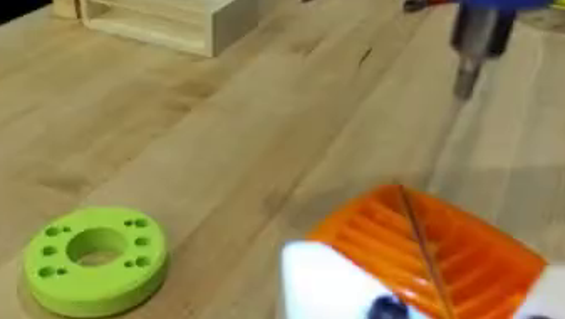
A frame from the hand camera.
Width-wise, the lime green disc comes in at 0.087 m.
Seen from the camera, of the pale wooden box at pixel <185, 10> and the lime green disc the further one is the pale wooden box.
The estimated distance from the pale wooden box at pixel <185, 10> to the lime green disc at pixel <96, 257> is 0.362 m.
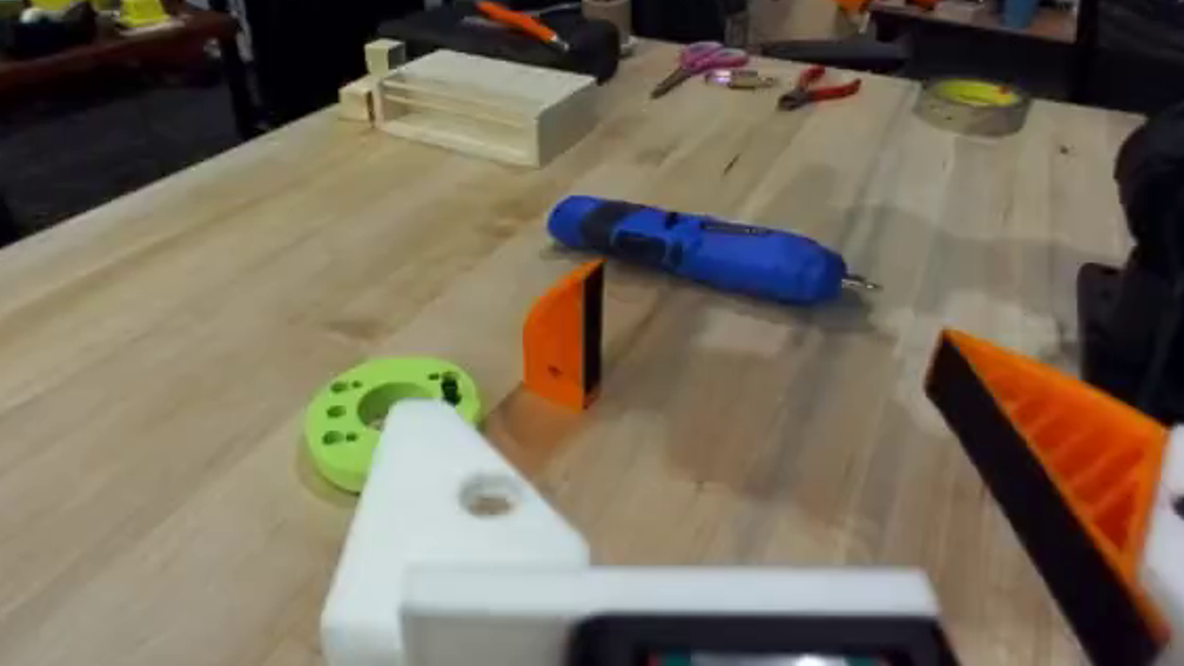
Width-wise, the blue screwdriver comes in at 0.043 m.
